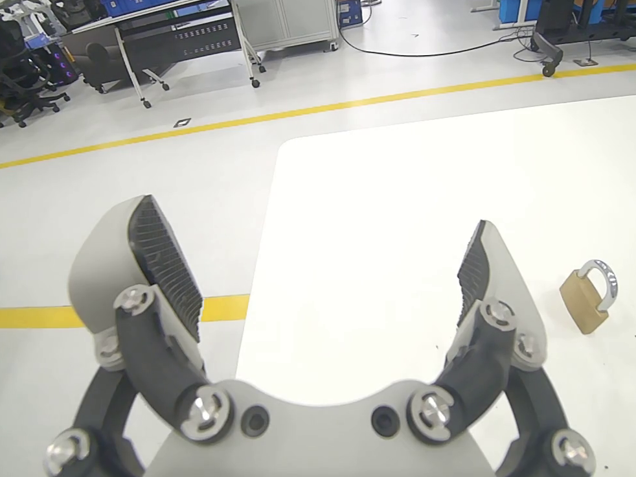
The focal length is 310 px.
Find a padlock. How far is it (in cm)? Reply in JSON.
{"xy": [585, 303], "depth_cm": 24.5}
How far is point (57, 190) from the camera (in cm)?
198.3
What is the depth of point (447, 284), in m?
0.308
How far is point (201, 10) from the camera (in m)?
2.540
